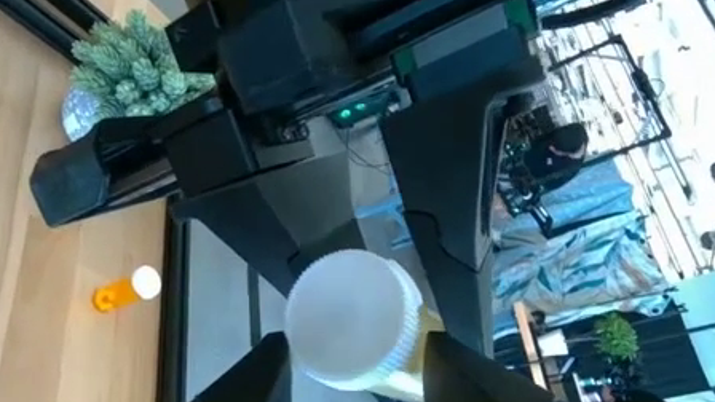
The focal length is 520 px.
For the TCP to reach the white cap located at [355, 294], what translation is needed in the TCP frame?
0.1 cm to the right, then 1.5 cm up, then 0.1 cm back
